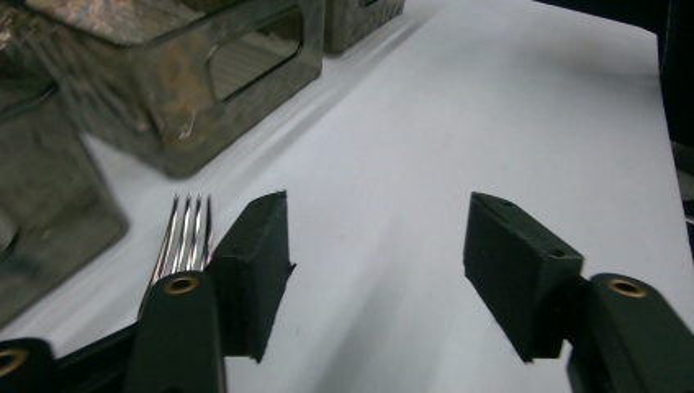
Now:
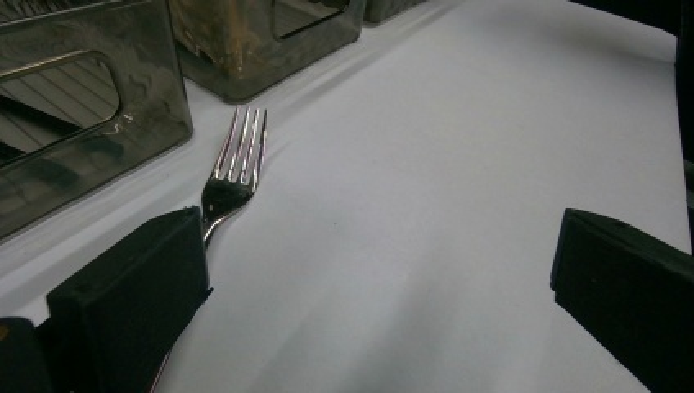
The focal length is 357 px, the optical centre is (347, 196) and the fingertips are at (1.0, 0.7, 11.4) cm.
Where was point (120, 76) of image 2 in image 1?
[9, 198]
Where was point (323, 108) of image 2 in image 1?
[281, 172]
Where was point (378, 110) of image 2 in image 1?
[345, 166]
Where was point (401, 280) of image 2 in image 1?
out of view
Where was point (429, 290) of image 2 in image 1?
out of view
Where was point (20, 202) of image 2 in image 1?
out of view
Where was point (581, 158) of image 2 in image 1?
[572, 200]
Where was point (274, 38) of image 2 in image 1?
[215, 102]
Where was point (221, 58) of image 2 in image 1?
[155, 133]
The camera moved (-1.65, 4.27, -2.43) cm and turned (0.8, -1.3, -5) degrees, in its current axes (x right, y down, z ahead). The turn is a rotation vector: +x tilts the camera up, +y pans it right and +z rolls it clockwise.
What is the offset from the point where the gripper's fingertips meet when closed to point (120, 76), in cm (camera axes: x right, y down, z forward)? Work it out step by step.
Match in image 1: (9, 198)
Lens distortion: small
Corrected for the turn = (9, 198) rotated by (-0.8, 1.3, 5) degrees = (25, 174)
Parallax in y = 174 - 76 = 98 px
Pixels from centre = 174 - 196 = -22 px
Depth = (focal length × move down - pixels from centre × move ahead) / parallax = (357 × 4.27 - (-22) × (-2.43)) / 98 = (1524.39 - 53.46) / 98 = 1470.93 / 98 = 15.0 cm
Right of the camera ≈ -9.7 cm
Down from the camera ≈ -5.1 cm
Offset = (right, down, depth) - fingertips = (-9.7, -5.1, 15.0) - (1.0, 0.7, 11.4) = (-10.7, -5.8, 3.6) cm
Would closing now pinch that exact spot? no
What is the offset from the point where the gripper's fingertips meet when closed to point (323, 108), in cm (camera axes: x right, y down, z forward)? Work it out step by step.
Match in image 1: (281, 172)
Lens distortion: small
Corrected for the turn = (281, 172) rotated by (-0.8, 1.3, 5) degrees = (292, 172)
Parallax in y = 172 - 108 = 64 px
Pixels from centre = 172 - 196 = -24 px
Depth = (focal length × move down - pixels from centre × move ahead) / parallax = (357 × 4.27 - (-24) × (-2.43)) / 64 = (1524.39 - 58.32) / 64 = 1466.07 / 64 = 22.9 cm
Right of the camera = (x - centre x) × depth / focal length = (323 - 347) × 22.9 / 357 = -1.5 cm
Down from the camera = (y - centre y) × depth / focal length = (108 - 196) × 22.9 / 357 = -5.6 cm
Offset = (right, down, depth) - fingertips = (-1.5, -5.6, 22.9) - (1.0, 0.7, 11.4) = (-2.5, -6.3, 11.5) cm
Would closing now pinch that exact spot? no
